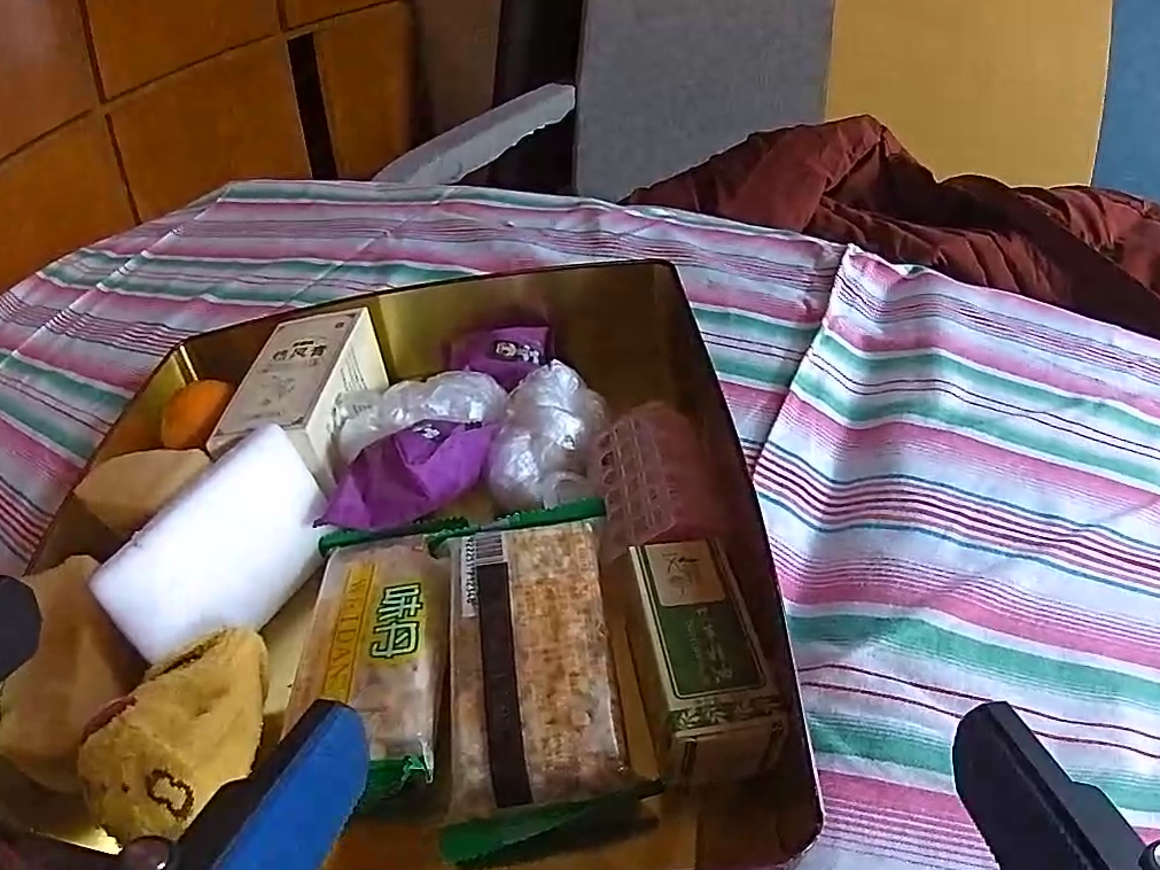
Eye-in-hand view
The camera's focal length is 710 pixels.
width across the purple packet at (429, 464) = 3.2 cm.
